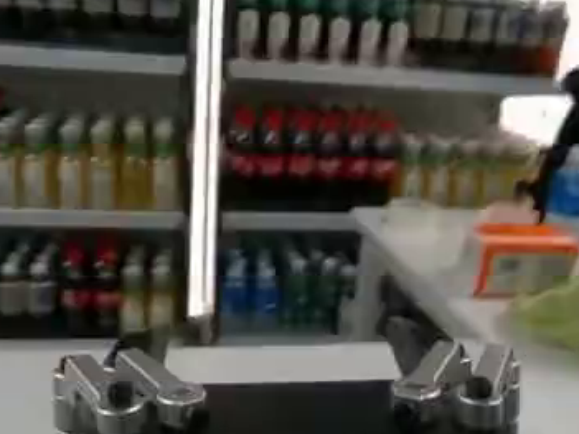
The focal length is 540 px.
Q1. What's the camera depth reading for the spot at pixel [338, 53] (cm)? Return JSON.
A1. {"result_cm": 105.7}

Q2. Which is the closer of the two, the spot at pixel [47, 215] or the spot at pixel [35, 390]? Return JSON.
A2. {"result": "spot at pixel [35, 390]"}

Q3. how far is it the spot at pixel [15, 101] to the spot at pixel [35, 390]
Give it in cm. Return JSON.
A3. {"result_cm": 91.9}

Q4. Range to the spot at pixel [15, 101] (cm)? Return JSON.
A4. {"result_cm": 120.1}

